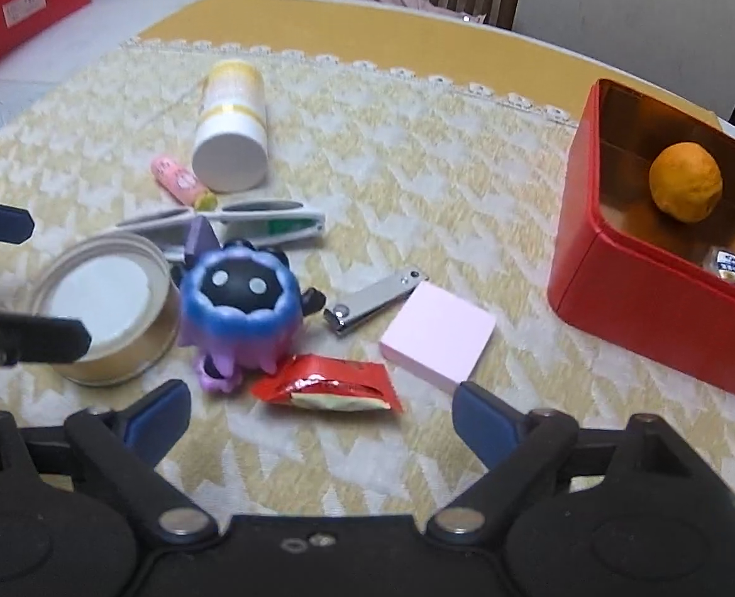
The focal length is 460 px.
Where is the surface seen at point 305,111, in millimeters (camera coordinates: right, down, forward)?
(-45, -141, 332)

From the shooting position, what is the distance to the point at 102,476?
0.063 meters

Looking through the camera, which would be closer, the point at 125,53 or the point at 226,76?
the point at 226,76

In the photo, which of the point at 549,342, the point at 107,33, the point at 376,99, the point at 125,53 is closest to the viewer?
the point at 549,342

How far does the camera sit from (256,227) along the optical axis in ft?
0.778

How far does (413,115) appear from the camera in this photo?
33.6cm

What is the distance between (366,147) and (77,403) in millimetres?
238

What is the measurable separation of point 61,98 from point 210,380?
362 mm

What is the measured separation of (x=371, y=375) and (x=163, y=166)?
0.610 feet

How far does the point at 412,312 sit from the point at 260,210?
0.103 meters

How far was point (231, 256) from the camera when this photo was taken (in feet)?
0.586

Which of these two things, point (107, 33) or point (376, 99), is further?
point (107, 33)

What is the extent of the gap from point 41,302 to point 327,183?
179 millimetres

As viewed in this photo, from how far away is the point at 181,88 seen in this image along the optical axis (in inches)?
13.82

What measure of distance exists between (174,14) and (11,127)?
275 millimetres

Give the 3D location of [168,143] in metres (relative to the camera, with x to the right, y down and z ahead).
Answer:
(-0.142, -0.111, 0.302)

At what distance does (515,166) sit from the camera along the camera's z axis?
0.307 m

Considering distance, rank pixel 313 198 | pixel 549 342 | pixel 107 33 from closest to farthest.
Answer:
pixel 549 342 < pixel 313 198 < pixel 107 33

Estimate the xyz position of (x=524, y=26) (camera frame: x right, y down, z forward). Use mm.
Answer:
(421, -690, 1015)

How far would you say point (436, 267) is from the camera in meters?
0.246

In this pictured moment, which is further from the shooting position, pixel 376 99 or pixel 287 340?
pixel 376 99

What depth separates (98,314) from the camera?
7.42 inches

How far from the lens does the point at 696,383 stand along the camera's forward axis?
209mm
